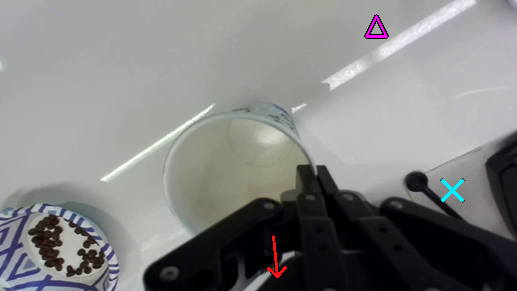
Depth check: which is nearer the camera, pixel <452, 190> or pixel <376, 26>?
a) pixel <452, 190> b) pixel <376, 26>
b
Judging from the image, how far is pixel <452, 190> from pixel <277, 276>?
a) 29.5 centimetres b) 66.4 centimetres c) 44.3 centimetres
a
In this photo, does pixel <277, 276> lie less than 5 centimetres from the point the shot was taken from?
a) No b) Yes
a
